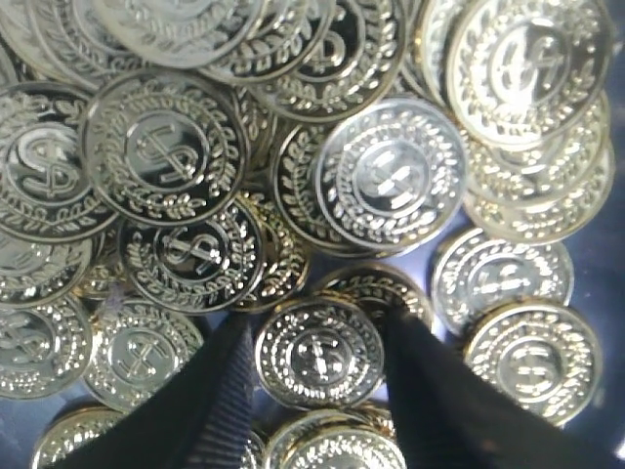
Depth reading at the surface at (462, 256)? Seen from the camera, the surface at (462, 256) lies at a depth of 11.4 cm.
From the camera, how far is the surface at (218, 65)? Seen from the camera, the surface at (218, 65) lies at a depth of 9.4 cm.
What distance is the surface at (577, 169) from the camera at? The surface at (577, 169) appears at a camera distance of 10.7 cm.
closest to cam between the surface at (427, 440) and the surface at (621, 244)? For the surface at (427, 440) versus the surface at (621, 244), closer to the camera is the surface at (427, 440).
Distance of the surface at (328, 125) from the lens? The z-distance from the camera to the surface at (328, 125) is 10.0 cm.
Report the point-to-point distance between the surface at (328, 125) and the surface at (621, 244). Measured in 3D, the distance from the surface at (328, 125) to the surface at (621, 244) is 7.5 cm.
